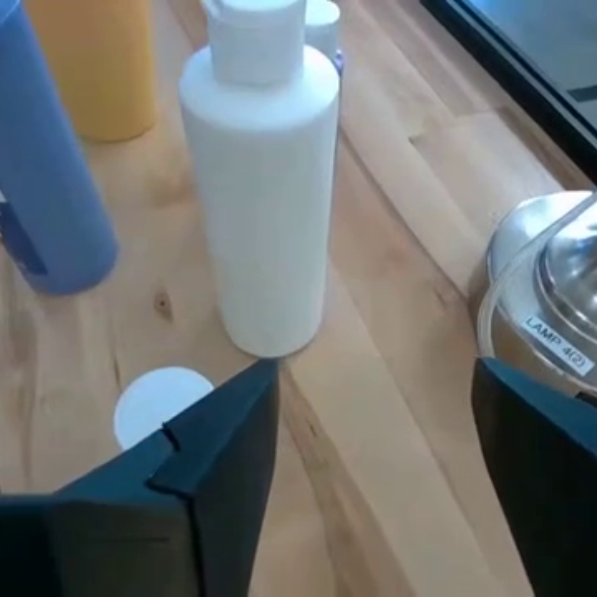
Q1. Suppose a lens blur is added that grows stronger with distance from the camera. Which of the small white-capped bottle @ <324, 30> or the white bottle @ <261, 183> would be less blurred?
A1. the white bottle

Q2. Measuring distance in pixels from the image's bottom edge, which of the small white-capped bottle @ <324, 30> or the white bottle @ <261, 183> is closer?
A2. the white bottle

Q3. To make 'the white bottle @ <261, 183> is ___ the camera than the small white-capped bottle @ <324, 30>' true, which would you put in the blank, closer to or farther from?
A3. closer to

